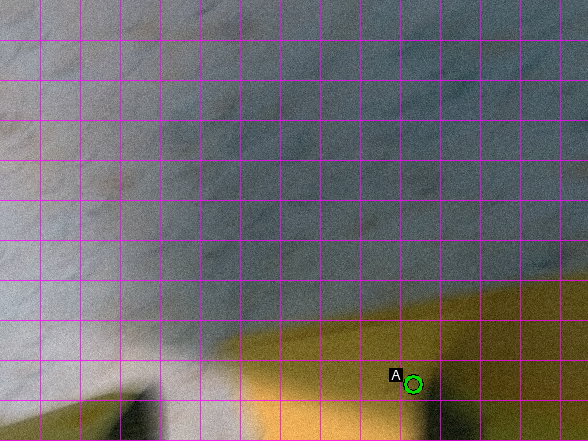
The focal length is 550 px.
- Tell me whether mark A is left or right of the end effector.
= right
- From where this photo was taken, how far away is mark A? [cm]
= 9.3
